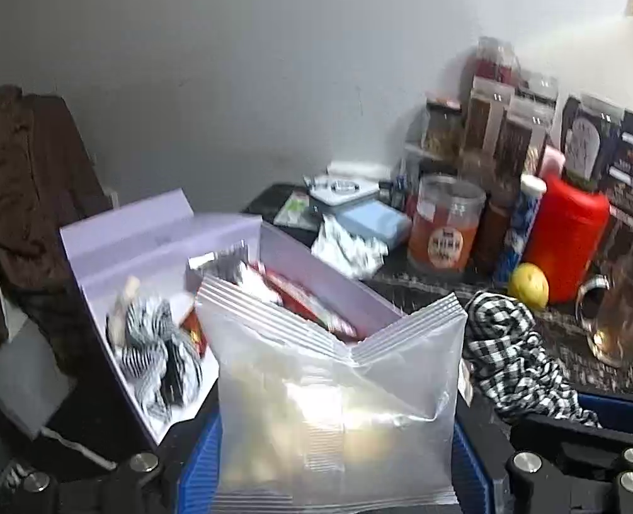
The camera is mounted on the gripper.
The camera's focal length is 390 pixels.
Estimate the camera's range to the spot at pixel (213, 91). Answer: From the look of it, the spot at pixel (213, 91) is 26.6 inches from the camera.
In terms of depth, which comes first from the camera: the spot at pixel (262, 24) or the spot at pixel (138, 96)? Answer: Comparing the spot at pixel (262, 24) and the spot at pixel (138, 96), the smaller distance from the camera belongs to the spot at pixel (262, 24).
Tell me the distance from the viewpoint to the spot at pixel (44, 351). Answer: Measured from the camera, the spot at pixel (44, 351) is 24.5 inches away.
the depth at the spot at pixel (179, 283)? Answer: Seen from the camera, the spot at pixel (179, 283) lies at a depth of 15.8 inches.
